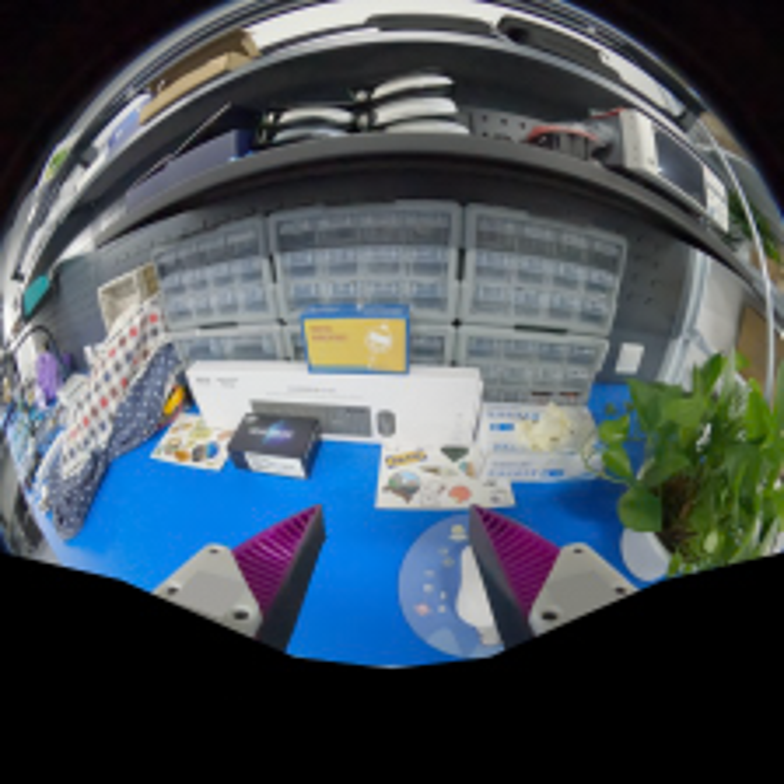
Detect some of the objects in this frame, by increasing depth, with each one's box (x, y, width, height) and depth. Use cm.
- clear plastic drawer cabinet: [458, 206, 168, 130], 39.3 cm
- clear plastic drawer cabinet: [270, 203, 192, 119], 40.5 cm
- cardboard box: [301, 304, 109, 70], 41.9 cm
- clear plastic drawer cabinet: [154, 217, 122, 112], 44.1 cm
- small black box: [228, 413, 94, 67], 45.4 cm
- sticker sheet: [374, 444, 140, 67], 46.0 cm
- cardboard box: [186, 360, 297, 84], 46.8 cm
- clear plastic drawer cabinet: [284, 326, 171, 42], 48.2 cm
- clear plastic drawer cabinet: [455, 326, 154, 80], 49.0 cm
- clear plastic drawer cabinet: [168, 326, 119, 42], 50.5 cm
- sticker sheet: [150, 413, 81, 56], 52.0 cm

